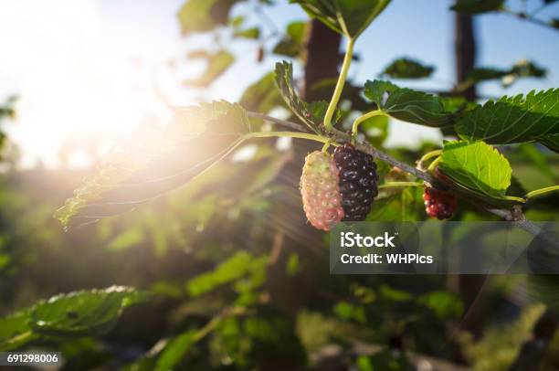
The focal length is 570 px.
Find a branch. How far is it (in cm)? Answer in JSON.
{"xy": [404, 166], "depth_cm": 16.9}
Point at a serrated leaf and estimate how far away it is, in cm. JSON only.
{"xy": [157, 163], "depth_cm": 16.2}
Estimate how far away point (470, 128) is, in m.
0.178
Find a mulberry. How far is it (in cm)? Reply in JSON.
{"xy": [321, 191], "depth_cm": 17.3}
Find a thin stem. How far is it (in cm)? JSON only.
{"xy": [339, 85], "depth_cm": 17.1}
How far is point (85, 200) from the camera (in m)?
0.161
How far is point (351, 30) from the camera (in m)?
0.176
